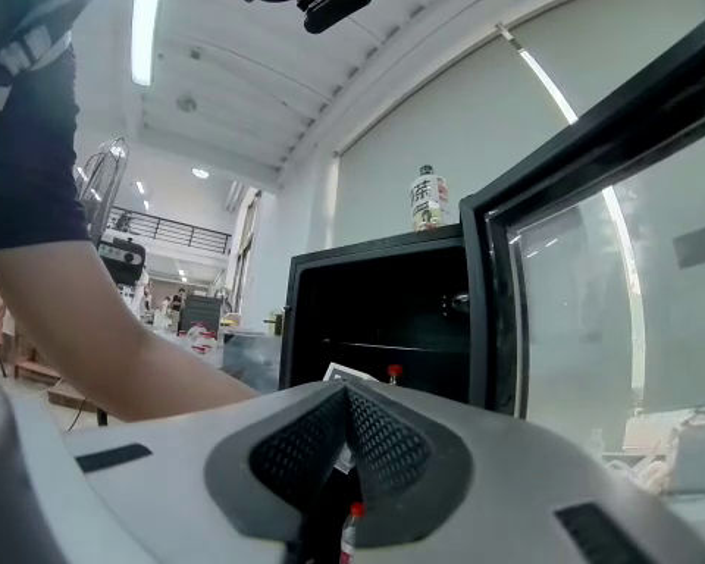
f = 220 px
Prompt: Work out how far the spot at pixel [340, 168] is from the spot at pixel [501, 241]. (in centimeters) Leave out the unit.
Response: 230.0

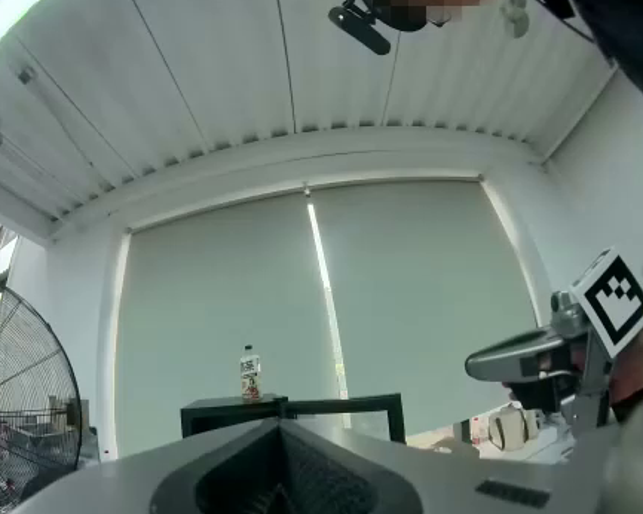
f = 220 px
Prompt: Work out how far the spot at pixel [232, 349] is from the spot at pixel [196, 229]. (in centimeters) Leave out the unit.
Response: 117.2

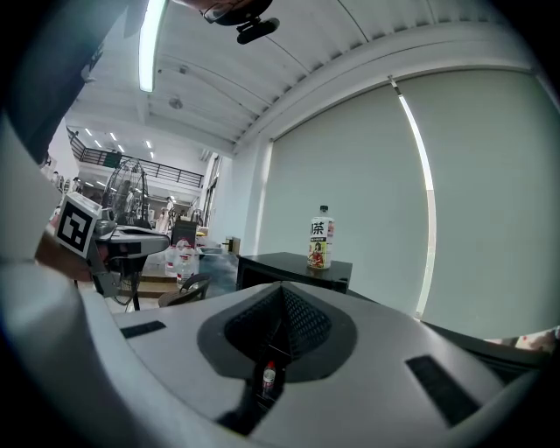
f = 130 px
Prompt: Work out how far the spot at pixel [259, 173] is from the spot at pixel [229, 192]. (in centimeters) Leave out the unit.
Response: 99.9

